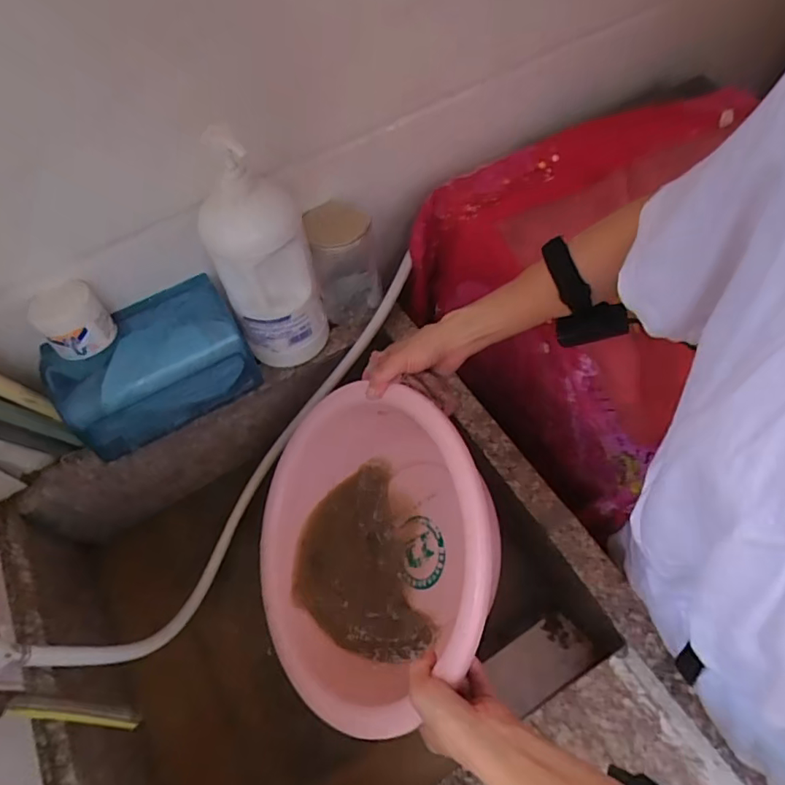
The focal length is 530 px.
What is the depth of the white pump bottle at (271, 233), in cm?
62.0
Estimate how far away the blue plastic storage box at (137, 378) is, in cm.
65.1
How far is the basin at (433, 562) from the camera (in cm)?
60.3
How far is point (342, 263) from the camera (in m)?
0.675
